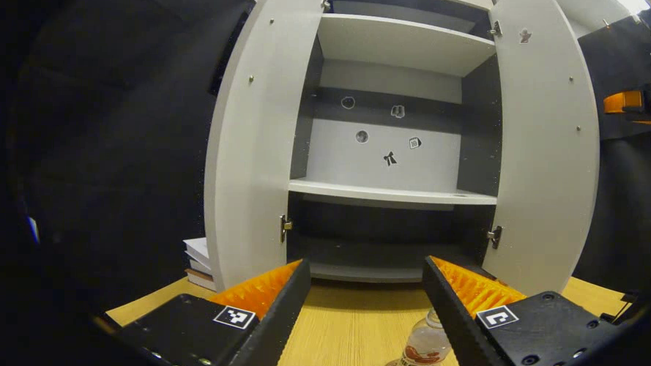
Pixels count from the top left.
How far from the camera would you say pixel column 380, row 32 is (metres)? Approximately 0.460 metres.
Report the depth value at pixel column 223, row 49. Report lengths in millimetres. Looks like 851 millimetres.
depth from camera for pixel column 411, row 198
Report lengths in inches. I'd say 16.9 inches.
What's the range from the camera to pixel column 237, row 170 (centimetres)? Close to 23.7 centimetres.
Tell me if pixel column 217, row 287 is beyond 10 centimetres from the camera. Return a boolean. True
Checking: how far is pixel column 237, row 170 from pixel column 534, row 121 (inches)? Roughly 18.9 inches in a straight line.
